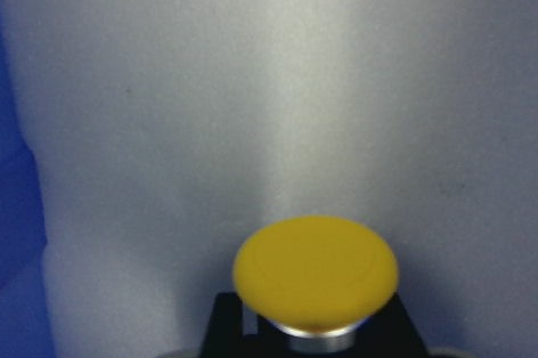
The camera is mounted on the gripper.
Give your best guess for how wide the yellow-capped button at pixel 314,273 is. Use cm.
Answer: My estimate is 3.9 centimeters.
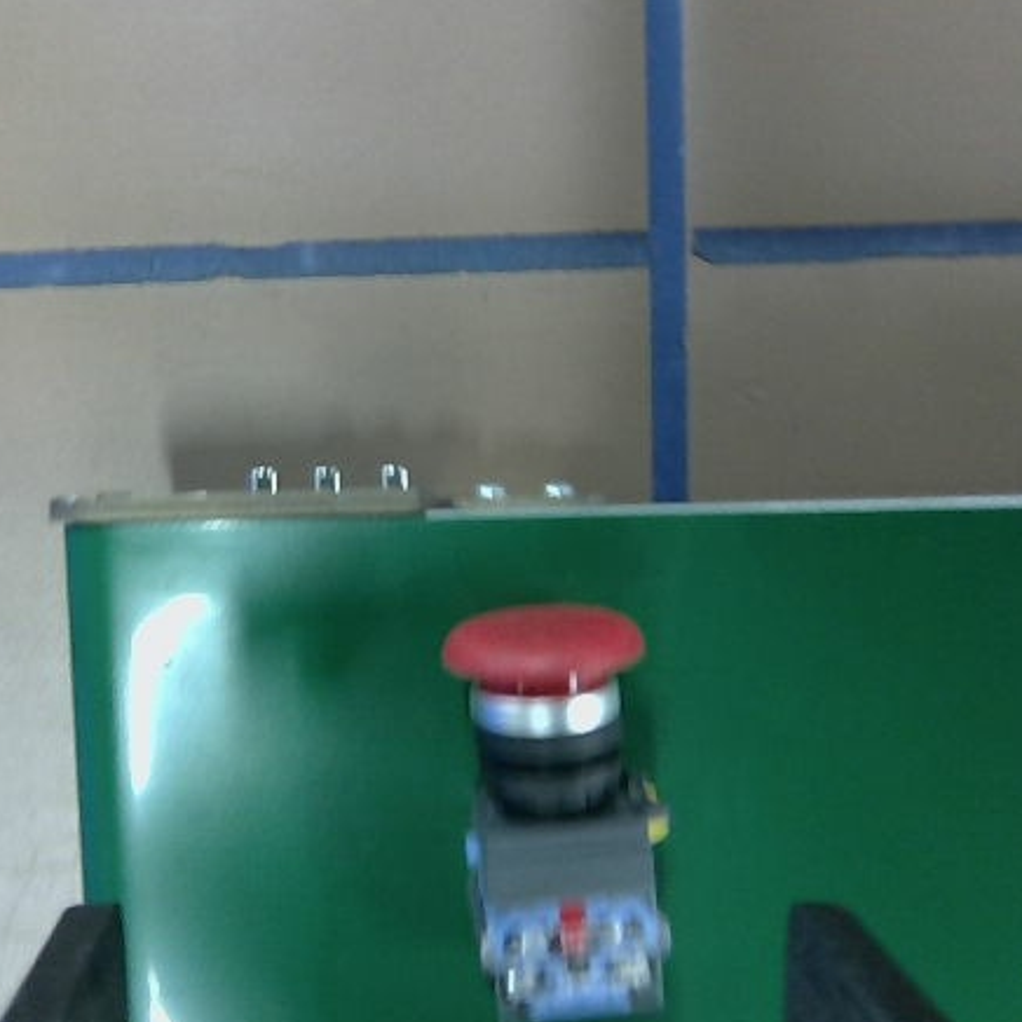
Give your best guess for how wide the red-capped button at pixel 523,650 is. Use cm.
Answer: My estimate is 1.9 centimeters.
